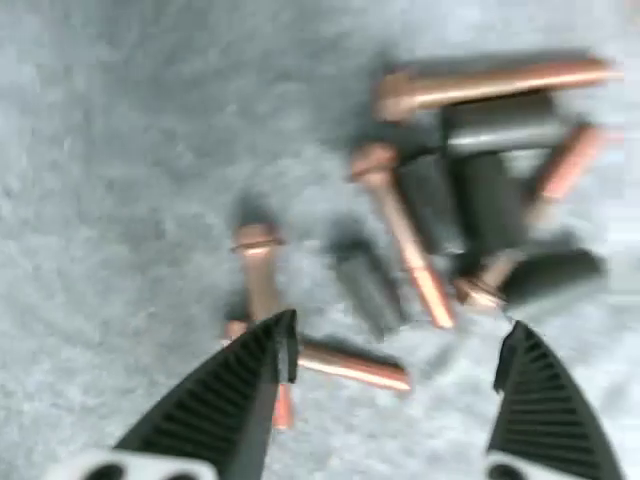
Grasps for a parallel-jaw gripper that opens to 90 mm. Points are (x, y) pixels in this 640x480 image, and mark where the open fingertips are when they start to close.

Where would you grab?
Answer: [[328, 144], [546, 231]]

